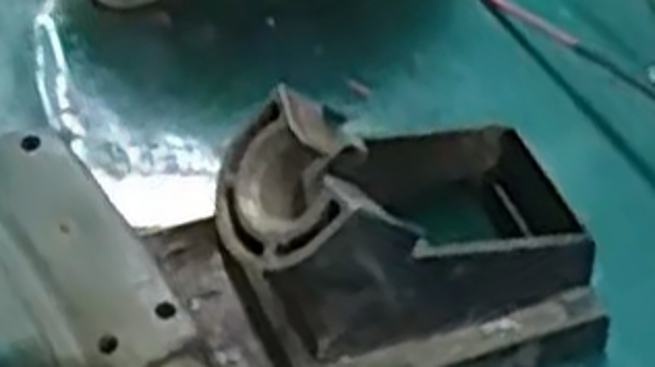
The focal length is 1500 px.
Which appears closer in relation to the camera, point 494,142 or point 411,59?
point 494,142

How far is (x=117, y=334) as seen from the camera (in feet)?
1.15

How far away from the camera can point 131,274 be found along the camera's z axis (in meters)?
0.36

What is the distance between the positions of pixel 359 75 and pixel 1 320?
0.507 ft

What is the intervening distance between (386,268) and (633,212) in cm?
10.6

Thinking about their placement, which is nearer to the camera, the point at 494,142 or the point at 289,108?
the point at 289,108

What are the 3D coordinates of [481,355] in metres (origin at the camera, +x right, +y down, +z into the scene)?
(0.039, 0.044, 0.389)

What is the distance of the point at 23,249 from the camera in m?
0.37

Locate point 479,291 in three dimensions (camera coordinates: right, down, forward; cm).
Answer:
(3.8, 2.7, 38.7)

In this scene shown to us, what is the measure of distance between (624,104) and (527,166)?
5.1 cm

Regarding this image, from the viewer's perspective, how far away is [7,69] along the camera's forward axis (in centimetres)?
46.5

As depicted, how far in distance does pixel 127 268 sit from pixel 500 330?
99mm

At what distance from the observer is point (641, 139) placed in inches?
18.00

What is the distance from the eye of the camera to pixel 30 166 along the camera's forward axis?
0.38 meters

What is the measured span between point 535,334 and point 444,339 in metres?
0.03

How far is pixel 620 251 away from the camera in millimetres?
437

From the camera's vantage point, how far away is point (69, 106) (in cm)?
45.6

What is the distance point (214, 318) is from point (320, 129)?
0.06m

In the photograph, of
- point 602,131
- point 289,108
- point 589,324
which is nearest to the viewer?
point 289,108

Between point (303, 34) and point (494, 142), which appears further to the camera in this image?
point (303, 34)

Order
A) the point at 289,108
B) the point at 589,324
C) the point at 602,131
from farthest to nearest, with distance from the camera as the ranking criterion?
the point at 602,131, the point at 589,324, the point at 289,108

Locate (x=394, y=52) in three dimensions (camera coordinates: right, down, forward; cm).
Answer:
(2.1, -4.2, 47.8)

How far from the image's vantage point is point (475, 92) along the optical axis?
0.47m
